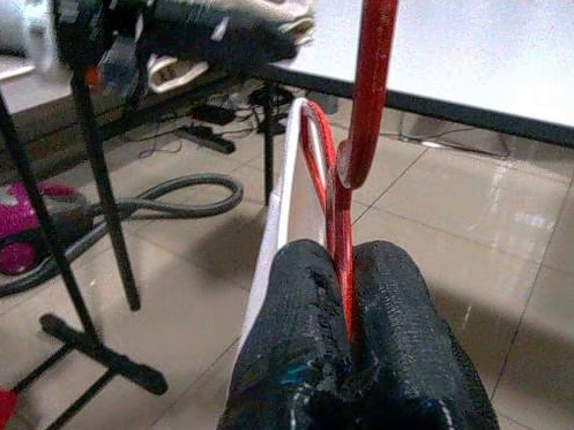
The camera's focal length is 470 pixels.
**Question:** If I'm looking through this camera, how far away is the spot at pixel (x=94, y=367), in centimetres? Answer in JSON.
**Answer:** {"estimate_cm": 104.2}

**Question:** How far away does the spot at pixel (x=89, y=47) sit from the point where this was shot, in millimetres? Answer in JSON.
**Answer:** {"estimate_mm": 249}

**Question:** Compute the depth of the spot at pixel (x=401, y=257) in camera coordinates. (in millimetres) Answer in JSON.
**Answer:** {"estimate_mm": 83}

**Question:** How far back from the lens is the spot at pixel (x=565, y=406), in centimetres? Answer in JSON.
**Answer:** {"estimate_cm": 89.9}

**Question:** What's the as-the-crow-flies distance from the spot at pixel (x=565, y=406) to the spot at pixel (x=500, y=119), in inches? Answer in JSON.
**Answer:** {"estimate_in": 30.4}

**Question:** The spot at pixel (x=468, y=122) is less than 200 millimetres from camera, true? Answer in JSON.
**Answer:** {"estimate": false}

